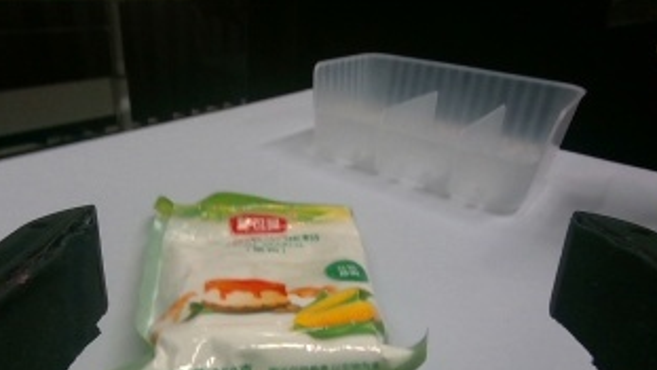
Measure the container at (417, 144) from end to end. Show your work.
Real size ~ 21.7 cm
Edge pixels: (316, 112), (553, 151)
Size in pixels = sqrt((553 - 316)**2 + (151 - 112)**2) = 240 px
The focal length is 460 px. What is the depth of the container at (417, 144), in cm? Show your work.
Distance from the camera = focal length * real size / size in pixels = 460 * 21.7 / 240 = 41.6 cm
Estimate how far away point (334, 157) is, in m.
0.483
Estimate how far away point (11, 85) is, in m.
1.817
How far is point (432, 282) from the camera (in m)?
0.305
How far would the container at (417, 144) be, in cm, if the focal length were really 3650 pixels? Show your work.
Distance from the camera = focal length * real size / size in pixels = 3650 * 21.7 / 240 = 330.0 cm
